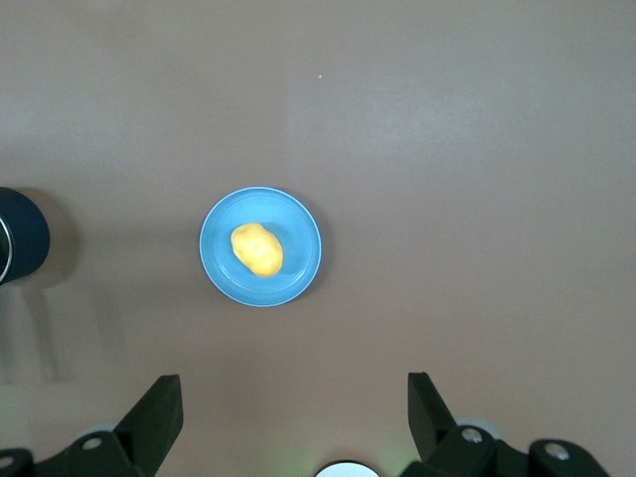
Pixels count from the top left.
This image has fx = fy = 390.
> Give the potato's coordinates in the camera frame, in centimetres, with axes x forward, y right, z down.
(57.6, -9.4, 1.5)
